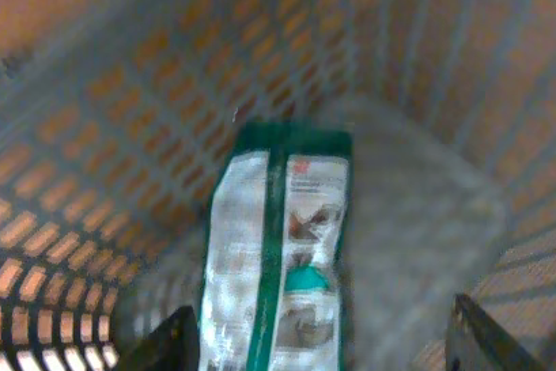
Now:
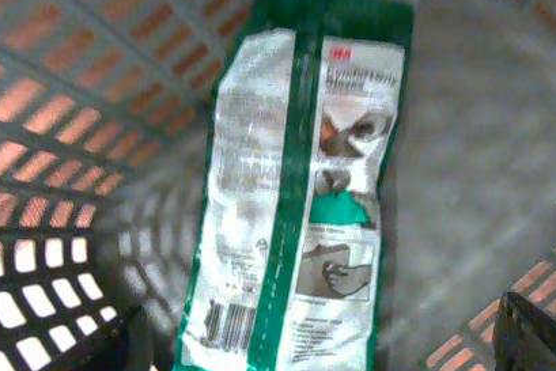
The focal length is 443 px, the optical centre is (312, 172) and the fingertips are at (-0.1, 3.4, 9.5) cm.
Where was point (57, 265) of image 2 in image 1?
[88, 341]
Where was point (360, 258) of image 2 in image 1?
[324, 316]
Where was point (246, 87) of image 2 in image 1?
[234, 194]
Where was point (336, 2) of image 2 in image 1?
[296, 132]
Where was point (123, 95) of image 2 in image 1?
[146, 205]
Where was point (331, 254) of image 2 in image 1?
[302, 315]
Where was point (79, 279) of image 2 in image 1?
[103, 352]
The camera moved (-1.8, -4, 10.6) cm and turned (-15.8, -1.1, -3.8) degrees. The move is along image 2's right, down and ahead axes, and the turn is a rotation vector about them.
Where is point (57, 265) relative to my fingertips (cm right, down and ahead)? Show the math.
Match in image 1: (88, 341)
Lens distortion: small
With the camera's turn undone = (88, 341) rotated by (15.8, 1.1, 3.8) degrees = (105, 197)
Disparity in y = 197 - 265 = -68 px
Pixels from centre = 197 - 172 = 25 px
Depth = (focal length × move down - pixels from centre × move ahead) / disparity = (443 × (-4) - 25 × 10.6) / (-68) = (-1772 - 265) / (-68) = -2037 / (-68) = 30.0 cm
Right of the camera ≈ -17.4 cm
Down from the camera ≈ 6.4 cm
Offset = (right, down, depth) - fingertips = (-17.4, 6.4, 30.0) - (-0.1, 3.4, 9.5) = (-17.3, 3.0, 20.5) cm
Would the fingertips close on that exact spot? no
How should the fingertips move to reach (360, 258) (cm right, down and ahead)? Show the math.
Match in image 1: (324, 316)
Lens distortion: small
With the camera's turn undone = (324, 316) rotated by (15.8, 1.1, 3.8) degrees = (327, 190)
Disparity in y = 190 - 258 = -68 px
Pixels from centre = 190 - 172 = 18 px
Depth = (focal length × move down - pixels from centre × move ahead) / disparity = (443 × (-4) - 18 × 10.6) / (-68) = (-1772 - 190.8) / (-68) = -1962.8 / (-68) = 28.9 cm
Right of the camera = (x - centre x) × depth / focal length = (360 - 312) × 28.9 / 443 = 3.1 cm
Down from the camera = (y - centre y) × depth / focal length = (258 - 172) × 28.9 / 443 = 5.6 cm
Offset = (right, down, depth) - fingertips = (3.1, 5.6, 28.9) - (-0.1, 3.4, 9.5) = (3.2, 2.2, 19.4) cm
Would the fingertips close on that exact spot? no
